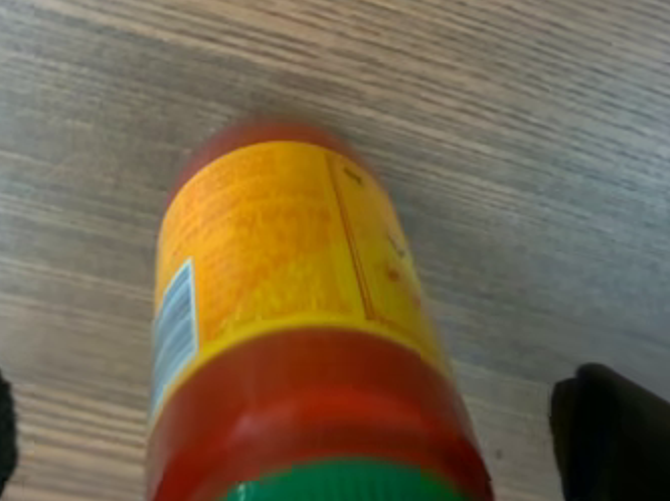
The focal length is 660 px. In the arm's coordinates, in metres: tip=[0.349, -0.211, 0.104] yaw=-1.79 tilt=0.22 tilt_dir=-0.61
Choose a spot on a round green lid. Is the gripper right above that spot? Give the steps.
Round green lid: pixel (347, 491)
Where the gripper would land: (260, 184)
Gap right in the image ≈ 0.004 m
Gap up in the image ≈ 0.007 m (measured in the arm's xy plane; from this camera angle, the point appears below the landing spot)
Image right, in the arm's axes = (cos(yaw), sin(yaw)) = (cos(-1.79), sin(-1.79)) = (-0.217, -0.976)
Image up, in the arm's axes = (-sin(yaw), cos(yaw)) = (0.976, -0.217)
Move = gap right * image right + gap up * image up = 0.004 * (-0.217, -0.976) + 0.007 * (0.976, -0.217) = (0.006, -0.005) m
Target = tip + move = (0.349, -0.211) + (0.006, -0.005) = (0.355, -0.216) m
Length of the move = sqrt(0.006^2 + (-0.005)^2) = 0.008 m
Lined up (within 0.02 m)? 0.008 < 0.02, so yes
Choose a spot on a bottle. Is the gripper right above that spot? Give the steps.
Bottle: pixel (312, 435)
Where the gripper would land: (260, 184)
Gap right in the image ≈ 0.001 m
Gap up in the image ≈ 0.009 m (measured in the arm's xy plane; from this camera angle, the point appears below the landing spot)
Image right, in the arm's axes = (cos(yaw), sin(yaw)) = (cos(-1.79), sin(-1.79)) = (-0.217, -0.976)
Image up, in the arm's axes = (-sin(yaw), cos(yaw)) = (0.976, -0.217)
Move = gap right * image right + gap up * image up = 0.001 * (-0.217, -0.976) + 0.009 * (0.976, -0.217) = (0.009, -0.003) m
Target = tip + move = (0.349, -0.211) + (0.009, -0.003) = (0.358, -0.214) m
Length of the move = sqrt(0.009^2 + (-0.003)^2) = 0.009 m
Lined up (within 0.02 m)? 0.009 < 0.02, so yes
